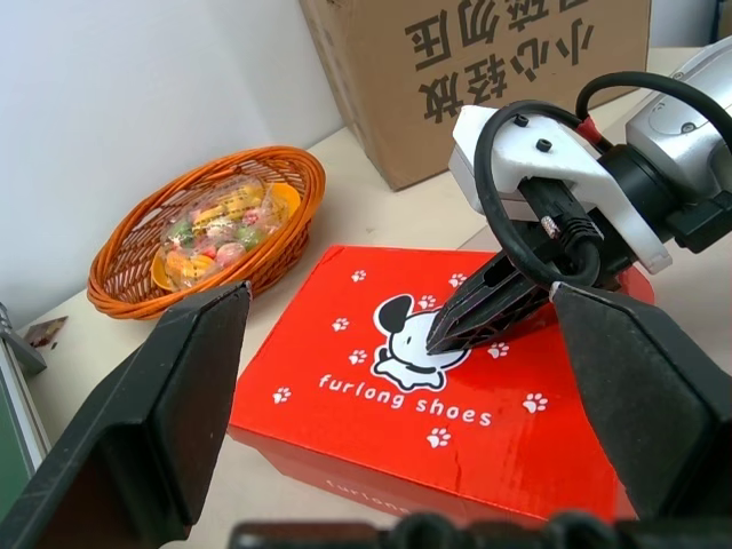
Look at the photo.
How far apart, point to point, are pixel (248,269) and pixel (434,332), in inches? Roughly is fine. 8 inches.
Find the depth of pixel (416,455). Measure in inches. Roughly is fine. 8 inches.
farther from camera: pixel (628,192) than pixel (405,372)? No.
